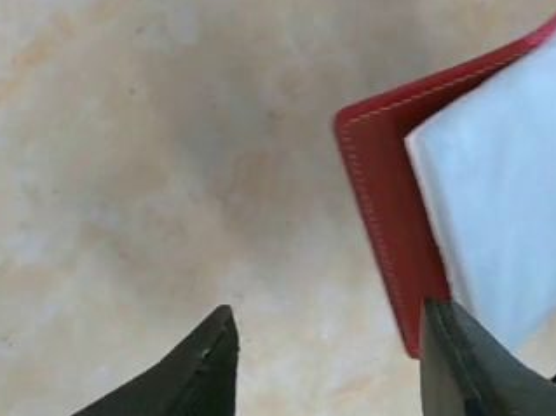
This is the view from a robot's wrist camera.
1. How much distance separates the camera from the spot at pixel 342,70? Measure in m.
About 0.365 m.
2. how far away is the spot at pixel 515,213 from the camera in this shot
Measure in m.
About 0.215 m.
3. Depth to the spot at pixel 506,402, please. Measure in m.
About 0.094 m.
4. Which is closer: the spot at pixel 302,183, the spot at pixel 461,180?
The spot at pixel 461,180.
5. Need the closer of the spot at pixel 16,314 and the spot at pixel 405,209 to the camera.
The spot at pixel 405,209.
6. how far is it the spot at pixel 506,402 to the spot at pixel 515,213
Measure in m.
About 0.129 m.
